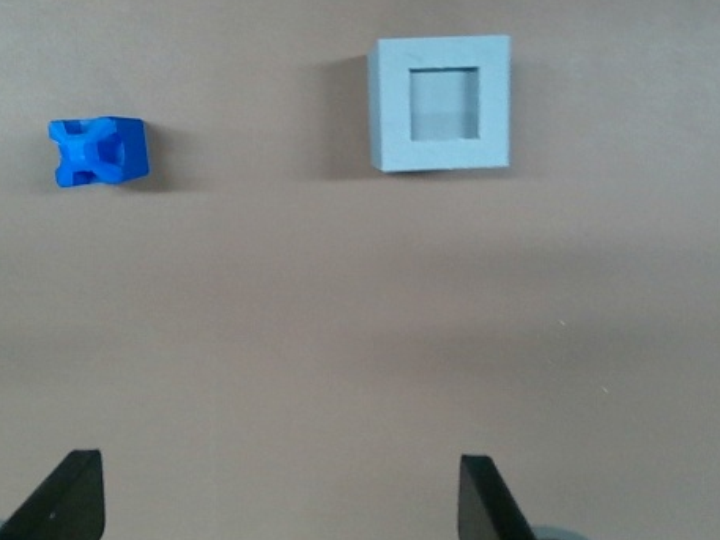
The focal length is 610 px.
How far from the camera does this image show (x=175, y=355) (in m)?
0.51

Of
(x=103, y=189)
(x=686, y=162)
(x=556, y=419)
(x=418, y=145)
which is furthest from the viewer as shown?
(x=556, y=419)

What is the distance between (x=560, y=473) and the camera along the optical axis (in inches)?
22.71

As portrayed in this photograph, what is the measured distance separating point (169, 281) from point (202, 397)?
10.7 cm

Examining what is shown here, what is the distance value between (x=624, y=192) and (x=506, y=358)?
175 mm

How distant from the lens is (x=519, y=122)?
50.3cm

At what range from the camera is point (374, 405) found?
54.3 centimetres

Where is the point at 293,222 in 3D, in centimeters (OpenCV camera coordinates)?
(-5.5, -3.9, 50.1)

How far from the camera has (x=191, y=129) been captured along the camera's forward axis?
0.48 meters

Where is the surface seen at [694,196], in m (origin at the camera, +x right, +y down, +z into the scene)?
(0.288, -0.064, 0.533)

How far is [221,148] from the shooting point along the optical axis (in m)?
0.48

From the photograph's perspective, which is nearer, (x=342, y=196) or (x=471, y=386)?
(x=342, y=196)

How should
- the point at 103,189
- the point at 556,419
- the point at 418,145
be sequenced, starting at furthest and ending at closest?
the point at 556,419 → the point at 103,189 → the point at 418,145

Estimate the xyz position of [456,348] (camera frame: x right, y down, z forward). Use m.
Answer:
(0.083, 0.069, 0.540)

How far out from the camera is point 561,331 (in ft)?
1.79

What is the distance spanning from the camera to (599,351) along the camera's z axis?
555mm

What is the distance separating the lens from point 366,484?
0.56 metres

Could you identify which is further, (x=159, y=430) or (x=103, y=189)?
(x=159, y=430)

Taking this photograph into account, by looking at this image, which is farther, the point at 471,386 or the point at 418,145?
the point at 471,386

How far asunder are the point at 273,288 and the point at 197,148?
13.1cm

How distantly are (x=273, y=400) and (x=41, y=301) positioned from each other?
0.21 meters

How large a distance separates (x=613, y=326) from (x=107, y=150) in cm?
44.4

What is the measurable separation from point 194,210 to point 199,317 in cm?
9.1
